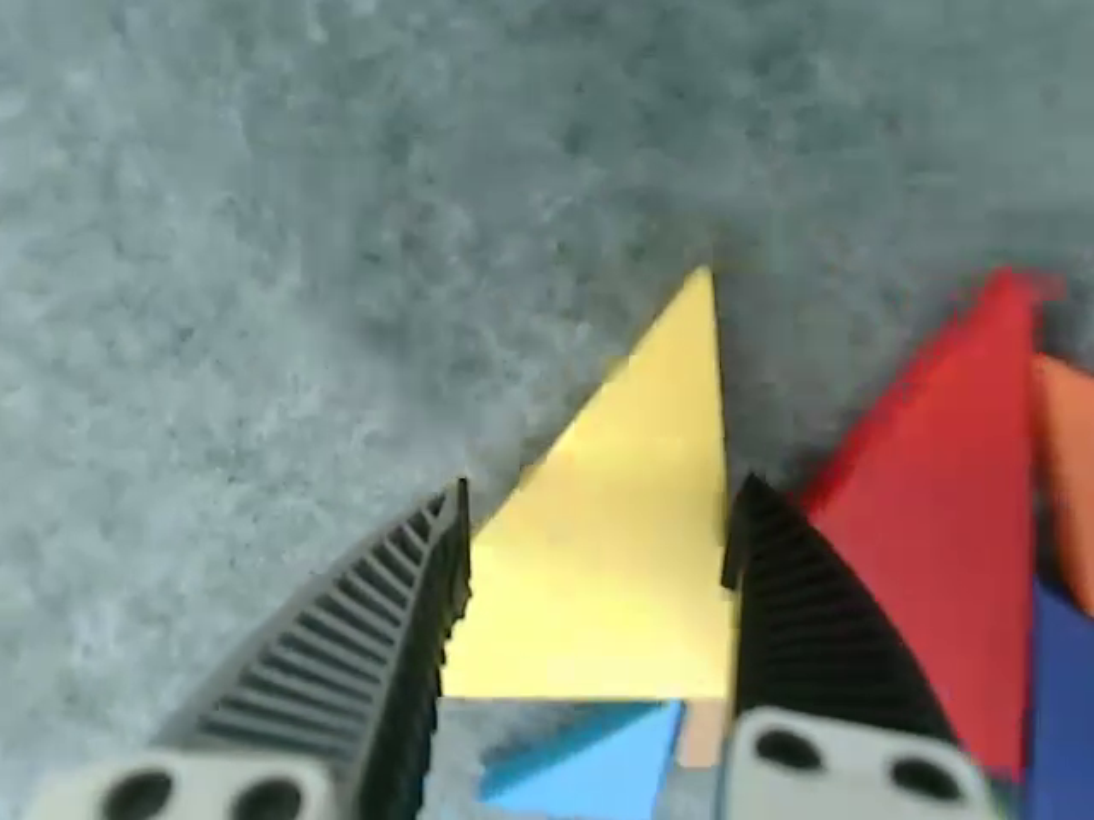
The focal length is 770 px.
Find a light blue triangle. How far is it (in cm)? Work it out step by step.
Location: (602, 769)
Edge pixels: (498, 761), (670, 761)
Apparent size = 670 - 498 = 172 px
True size ≈ 3.5 cm
Distance from the camera = focal length × true size / apparent size = 770 × 3.5 / 172 = 15.7 cm
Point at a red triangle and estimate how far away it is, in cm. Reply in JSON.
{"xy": [920, 503], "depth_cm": 12.8}
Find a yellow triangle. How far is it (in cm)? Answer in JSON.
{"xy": [599, 597], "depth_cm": 13.3}
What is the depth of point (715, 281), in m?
0.123
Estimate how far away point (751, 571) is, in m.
0.103
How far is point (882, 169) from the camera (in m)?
0.117
